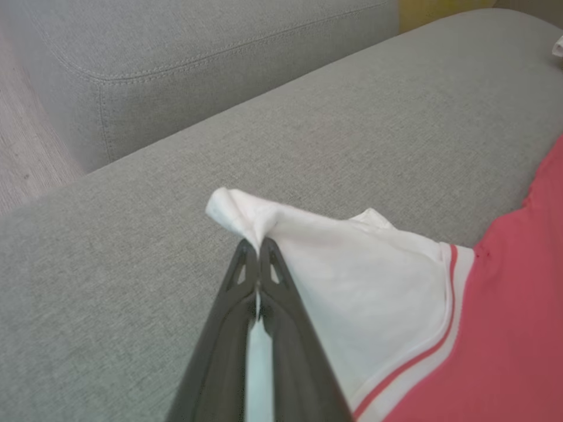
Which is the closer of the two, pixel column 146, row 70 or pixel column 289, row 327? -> pixel column 289, row 327
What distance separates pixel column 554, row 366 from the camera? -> 137mm
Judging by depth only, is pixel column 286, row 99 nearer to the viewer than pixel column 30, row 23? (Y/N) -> Y
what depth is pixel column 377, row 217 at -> 177mm
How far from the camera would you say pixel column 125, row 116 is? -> 295mm
